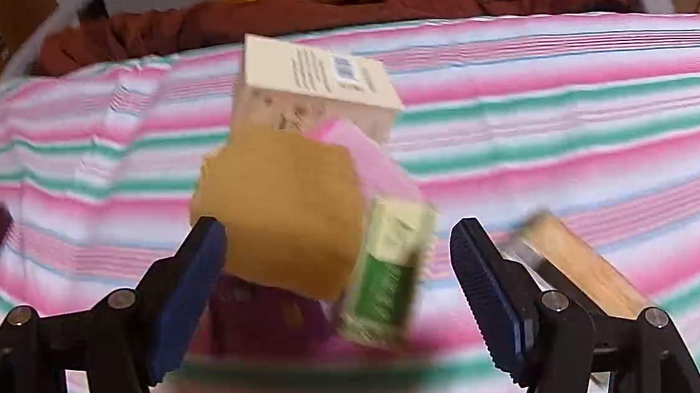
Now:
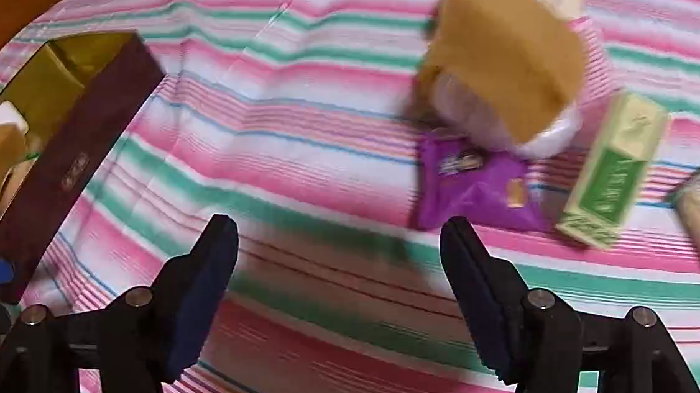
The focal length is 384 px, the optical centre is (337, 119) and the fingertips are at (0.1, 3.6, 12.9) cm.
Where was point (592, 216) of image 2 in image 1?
[370, 323]
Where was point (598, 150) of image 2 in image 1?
[358, 266]
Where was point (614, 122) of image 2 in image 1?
[376, 234]
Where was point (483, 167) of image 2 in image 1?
[254, 299]
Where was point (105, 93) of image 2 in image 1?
out of view
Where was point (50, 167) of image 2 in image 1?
out of view
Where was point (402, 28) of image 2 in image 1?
[198, 145]
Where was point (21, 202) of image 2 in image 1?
out of view
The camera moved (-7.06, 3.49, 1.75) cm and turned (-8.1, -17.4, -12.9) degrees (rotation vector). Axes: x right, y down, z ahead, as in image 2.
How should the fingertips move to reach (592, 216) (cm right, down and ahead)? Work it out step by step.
Match in image 1: (370, 323)
Lens distortion: too large to triangulate
Depth by eye ≈ 14.0 cm
Right of the camera ≈ 11.5 cm
Down from the camera ≈ 4.4 cm
From the fingertips = (right, down, depth) - fingertips = (11.5, 4.4, 14.0) - (0.1, 3.6, 12.9) = (11.4, 0.8, 1.1) cm
Is that point where the fingertips would close? no
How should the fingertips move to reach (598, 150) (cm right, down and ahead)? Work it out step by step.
Match in image 1: (358, 266)
Lens distortion: too large to triangulate
Depth by eye ≈ 13.9 cm
Right of the camera ≈ 11.5 cm
Down from the camera ≈ 1.4 cm
From the fingertips = (right, down, depth) - fingertips = (11.5, 1.4, 13.9) - (0.1, 3.6, 12.9) = (11.4, -2.2, 1.0) cm
Is that point where the fingertips would close? no
